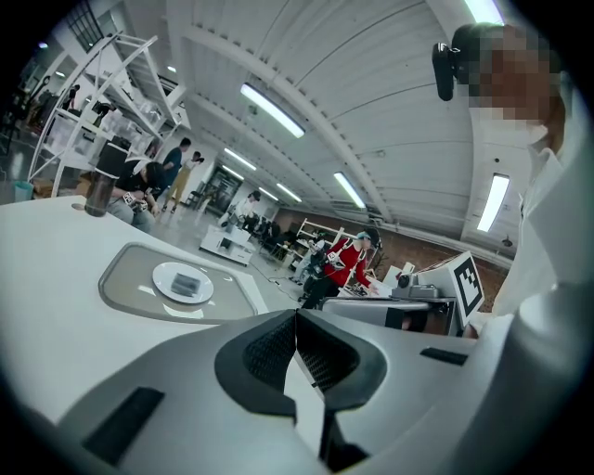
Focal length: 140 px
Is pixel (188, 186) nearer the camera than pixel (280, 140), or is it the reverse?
Pixel (280, 140), by the look of it.
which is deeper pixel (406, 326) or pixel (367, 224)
Pixel (367, 224), by depth.
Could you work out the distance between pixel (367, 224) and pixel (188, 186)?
That's roughly 6.44 metres.
